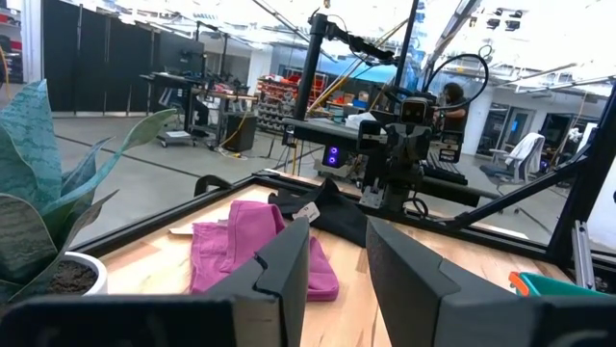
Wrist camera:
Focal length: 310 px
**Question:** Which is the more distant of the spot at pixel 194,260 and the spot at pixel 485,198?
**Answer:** The spot at pixel 485,198.

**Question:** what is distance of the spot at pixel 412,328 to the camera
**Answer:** About 7cm.

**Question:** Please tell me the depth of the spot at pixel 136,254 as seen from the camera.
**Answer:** About 42cm.

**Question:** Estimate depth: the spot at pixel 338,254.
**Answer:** About 54cm.

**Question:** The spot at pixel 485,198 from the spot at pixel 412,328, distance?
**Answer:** About 107cm.

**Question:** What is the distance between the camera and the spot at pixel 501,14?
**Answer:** About 448cm.

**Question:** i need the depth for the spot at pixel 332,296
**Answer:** About 42cm.

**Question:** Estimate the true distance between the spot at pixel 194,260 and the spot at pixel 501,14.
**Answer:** About 558cm.

